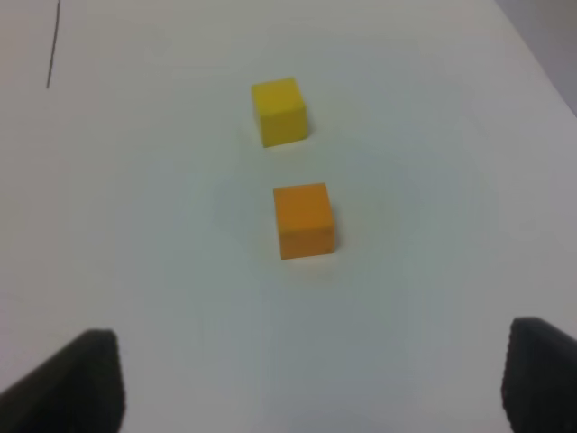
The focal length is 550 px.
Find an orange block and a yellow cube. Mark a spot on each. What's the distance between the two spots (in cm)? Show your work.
Orange block: at (305, 225), depth ≈ 38.9 cm
Yellow cube: at (279, 104), depth ≈ 46.5 cm
Difference in the image plane ≈ 10.3 cm
Depth difference = 46.5 - 38.9 = 7.6 cm
Distance = √(difference in the image plane² + depth difference²) = √(10.3² + 7.6²) = 12.8 cm
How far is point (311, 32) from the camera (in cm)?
59.8
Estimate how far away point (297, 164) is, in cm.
47.6
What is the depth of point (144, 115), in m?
0.517
